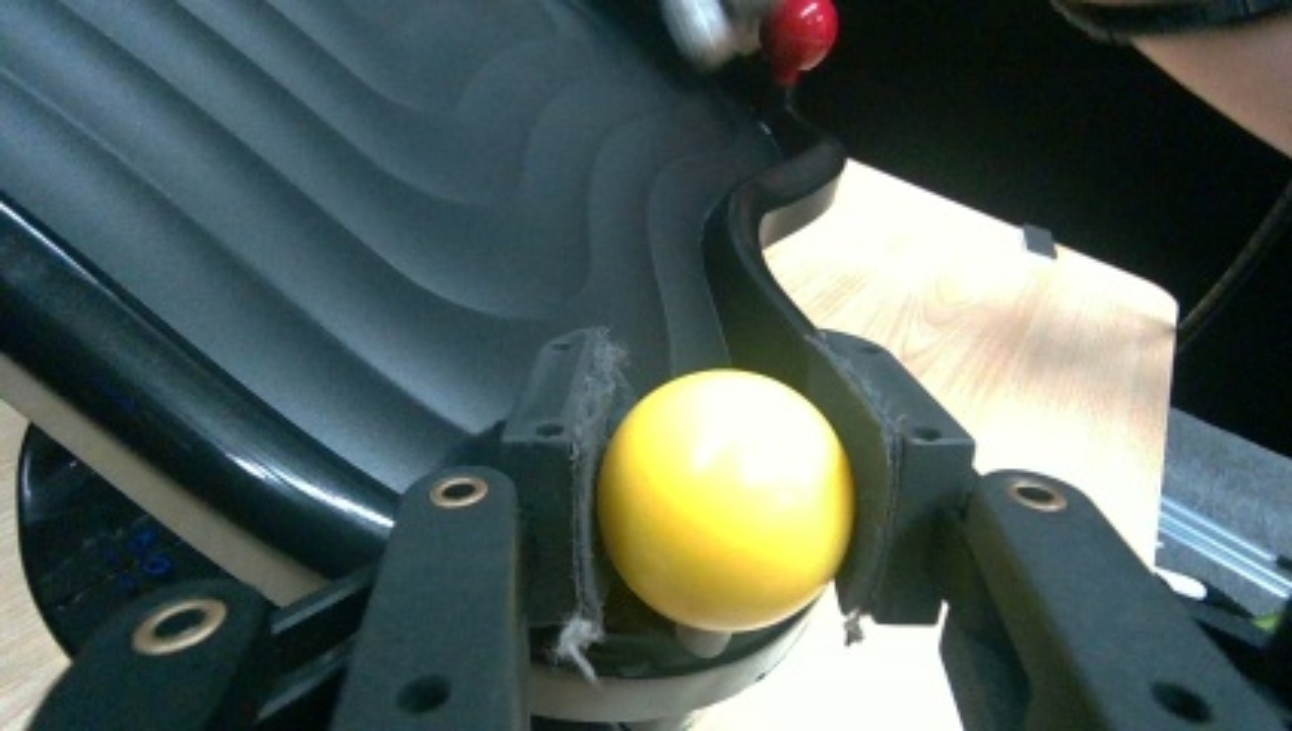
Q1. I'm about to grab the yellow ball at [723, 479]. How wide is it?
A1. 2.9 cm

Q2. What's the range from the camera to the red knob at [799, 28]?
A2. 28.1 cm

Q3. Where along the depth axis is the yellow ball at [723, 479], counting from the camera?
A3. 7.1 cm

